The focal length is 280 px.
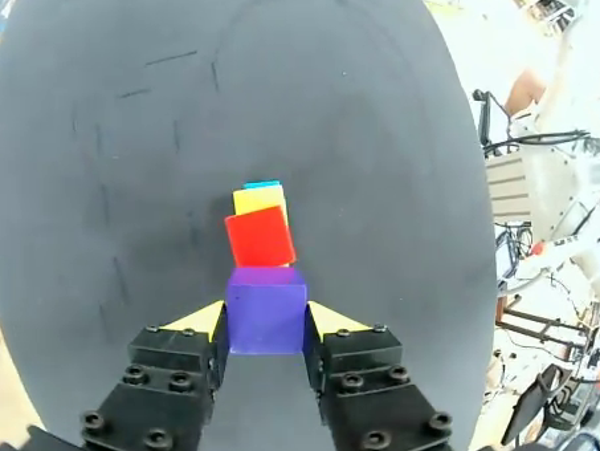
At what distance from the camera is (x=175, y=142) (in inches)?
9.28

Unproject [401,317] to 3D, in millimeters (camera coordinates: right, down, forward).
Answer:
(118, 105, 292)

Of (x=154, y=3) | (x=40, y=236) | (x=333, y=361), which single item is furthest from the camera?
(x=154, y=3)

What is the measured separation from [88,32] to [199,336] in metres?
0.368

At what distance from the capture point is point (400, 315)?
29.1 centimetres

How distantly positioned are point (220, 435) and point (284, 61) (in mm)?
423

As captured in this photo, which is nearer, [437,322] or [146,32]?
[146,32]

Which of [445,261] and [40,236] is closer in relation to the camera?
[40,236]

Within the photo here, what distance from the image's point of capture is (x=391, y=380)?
7.2 cm

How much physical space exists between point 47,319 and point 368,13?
54.5cm

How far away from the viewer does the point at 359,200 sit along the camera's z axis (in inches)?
10.93

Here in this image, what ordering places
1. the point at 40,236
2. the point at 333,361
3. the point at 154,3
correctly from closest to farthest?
the point at 333,361, the point at 40,236, the point at 154,3

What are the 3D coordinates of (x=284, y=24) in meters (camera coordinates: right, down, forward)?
(-0.011, -0.228, 0.259)

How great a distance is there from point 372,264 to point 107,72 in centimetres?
35.3

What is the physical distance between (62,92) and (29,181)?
0.109 meters

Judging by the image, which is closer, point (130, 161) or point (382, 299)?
point (130, 161)

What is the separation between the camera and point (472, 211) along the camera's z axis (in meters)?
0.317

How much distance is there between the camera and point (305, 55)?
26.4cm

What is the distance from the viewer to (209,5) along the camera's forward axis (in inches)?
9.40

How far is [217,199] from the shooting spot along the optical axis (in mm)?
246

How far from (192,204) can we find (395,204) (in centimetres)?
20.6

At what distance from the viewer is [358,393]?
6.7 centimetres

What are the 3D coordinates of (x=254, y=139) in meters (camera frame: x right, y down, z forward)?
(-0.042, -0.081, 0.253)
